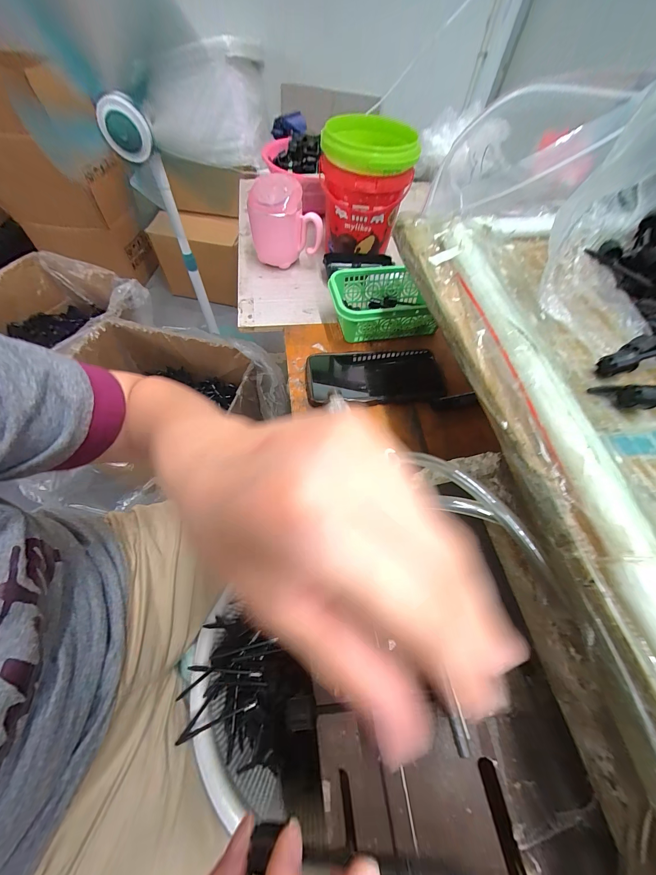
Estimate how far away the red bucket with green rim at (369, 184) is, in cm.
46.0
